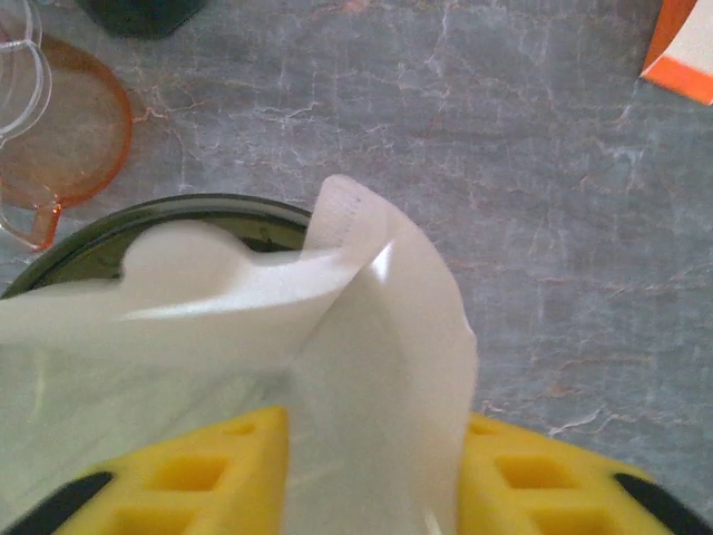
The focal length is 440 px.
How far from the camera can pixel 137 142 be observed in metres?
0.280

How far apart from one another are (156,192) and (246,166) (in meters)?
0.060

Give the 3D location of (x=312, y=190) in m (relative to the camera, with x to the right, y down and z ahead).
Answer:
(-0.031, -0.048, 0.283)

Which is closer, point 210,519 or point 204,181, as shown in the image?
point 210,519

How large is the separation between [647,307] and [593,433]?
9.1 cm

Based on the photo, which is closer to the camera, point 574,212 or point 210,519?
point 210,519

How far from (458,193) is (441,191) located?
0.011 metres

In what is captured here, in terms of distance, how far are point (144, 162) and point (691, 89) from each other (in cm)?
36.4

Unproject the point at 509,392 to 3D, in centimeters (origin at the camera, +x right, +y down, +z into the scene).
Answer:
(9.7, 8.4, 28.3)

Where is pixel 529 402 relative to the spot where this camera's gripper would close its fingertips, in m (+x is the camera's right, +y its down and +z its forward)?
(0.110, 0.056, 0.190)

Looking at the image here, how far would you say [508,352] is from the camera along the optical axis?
0.931ft

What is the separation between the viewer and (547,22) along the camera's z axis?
293mm

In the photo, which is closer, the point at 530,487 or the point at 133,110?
the point at 530,487

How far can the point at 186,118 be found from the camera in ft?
0.924

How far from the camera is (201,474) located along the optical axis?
7.2 centimetres

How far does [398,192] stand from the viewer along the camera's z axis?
0.285 m

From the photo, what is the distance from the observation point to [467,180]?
28.7 cm

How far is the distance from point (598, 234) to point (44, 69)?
1.052 feet

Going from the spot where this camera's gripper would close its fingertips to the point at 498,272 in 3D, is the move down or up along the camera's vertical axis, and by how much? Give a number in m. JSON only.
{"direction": "up", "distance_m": 0.030}

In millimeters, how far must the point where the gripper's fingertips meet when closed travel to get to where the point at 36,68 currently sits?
209

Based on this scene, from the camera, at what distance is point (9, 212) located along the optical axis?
0.276 m

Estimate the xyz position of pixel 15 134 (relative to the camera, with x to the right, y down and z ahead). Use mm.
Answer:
(-153, -57, 191)

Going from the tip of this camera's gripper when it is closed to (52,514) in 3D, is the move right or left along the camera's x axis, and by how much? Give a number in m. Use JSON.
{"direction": "left", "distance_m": 0.039}

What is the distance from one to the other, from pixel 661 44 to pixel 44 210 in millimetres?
406

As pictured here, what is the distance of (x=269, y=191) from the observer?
0.282 meters
